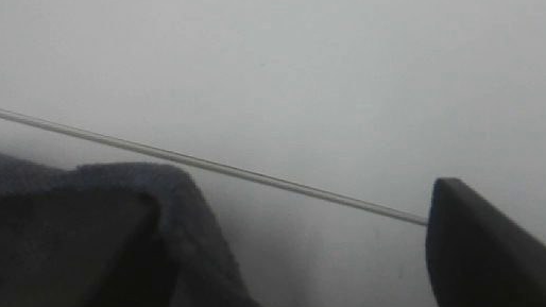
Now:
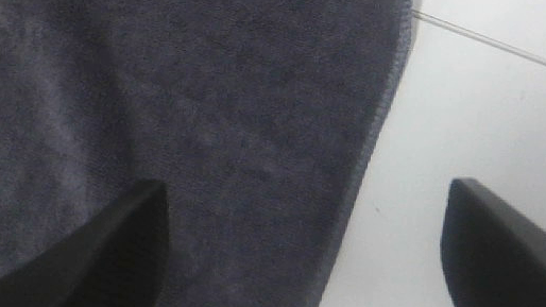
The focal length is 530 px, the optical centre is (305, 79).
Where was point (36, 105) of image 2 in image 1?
out of view
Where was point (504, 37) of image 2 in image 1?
[368, 197]
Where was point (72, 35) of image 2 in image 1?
out of view
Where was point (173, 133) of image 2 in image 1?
out of view
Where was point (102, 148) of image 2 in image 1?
out of view
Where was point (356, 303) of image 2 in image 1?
out of view
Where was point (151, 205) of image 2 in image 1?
on the gripper
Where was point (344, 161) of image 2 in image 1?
out of view
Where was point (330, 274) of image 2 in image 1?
out of view
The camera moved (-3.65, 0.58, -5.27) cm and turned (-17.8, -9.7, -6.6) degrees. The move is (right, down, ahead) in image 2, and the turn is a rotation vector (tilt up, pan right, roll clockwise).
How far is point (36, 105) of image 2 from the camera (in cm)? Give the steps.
Same point in image 1: out of view, so can't triangulate
Depth by eye ≈ 24.1 cm
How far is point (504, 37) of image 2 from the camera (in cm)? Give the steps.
Same point in image 1: (368, 197)
Lens distortion: small
Corrected for the turn = (368, 197) rotated by (17.8, 9.7, 6.6) degrees = (455, 43)
Parallax in x = 455 - 504 = -49 px
Pixels from centre = 455 - 305 = 150 px
Depth = (focal length × move right - pixels from centre × move ahead) / parallax = (530 × (-3.65) - 150 × (-5.27)) / (-49) = (-1934.5 - (-790.5)) / (-49) = -1144 / (-49) = 23.3 cm
